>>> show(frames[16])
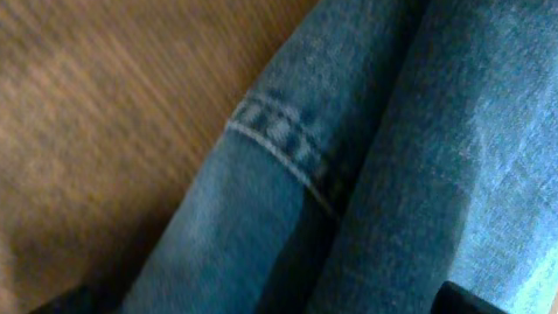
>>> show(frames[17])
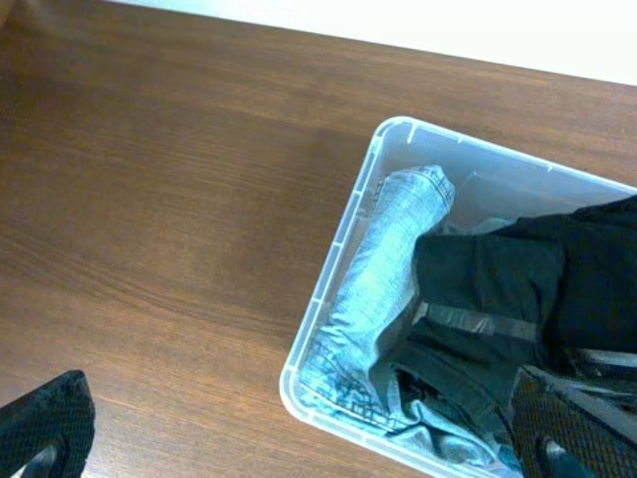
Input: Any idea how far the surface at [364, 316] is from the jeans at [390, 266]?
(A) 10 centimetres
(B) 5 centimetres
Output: B
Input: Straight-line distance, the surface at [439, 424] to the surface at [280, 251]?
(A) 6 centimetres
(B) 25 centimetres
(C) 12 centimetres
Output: B
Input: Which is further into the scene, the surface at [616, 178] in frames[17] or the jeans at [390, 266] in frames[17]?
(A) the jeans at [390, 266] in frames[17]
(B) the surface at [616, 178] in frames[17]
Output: B
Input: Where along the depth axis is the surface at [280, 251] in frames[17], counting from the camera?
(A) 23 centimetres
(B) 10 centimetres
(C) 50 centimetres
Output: C
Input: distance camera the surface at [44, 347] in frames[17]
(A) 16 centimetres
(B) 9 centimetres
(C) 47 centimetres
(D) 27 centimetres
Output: C
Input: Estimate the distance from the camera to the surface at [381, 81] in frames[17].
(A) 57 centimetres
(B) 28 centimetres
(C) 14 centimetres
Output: A
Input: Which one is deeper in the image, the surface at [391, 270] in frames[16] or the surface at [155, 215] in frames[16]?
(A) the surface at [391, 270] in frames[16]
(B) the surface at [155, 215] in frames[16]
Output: B
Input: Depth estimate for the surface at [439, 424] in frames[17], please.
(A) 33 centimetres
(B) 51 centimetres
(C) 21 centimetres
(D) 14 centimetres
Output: A
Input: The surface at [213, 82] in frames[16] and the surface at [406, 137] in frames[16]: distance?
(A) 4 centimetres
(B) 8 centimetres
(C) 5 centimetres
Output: C
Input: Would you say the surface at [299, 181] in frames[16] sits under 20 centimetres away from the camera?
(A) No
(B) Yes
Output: B
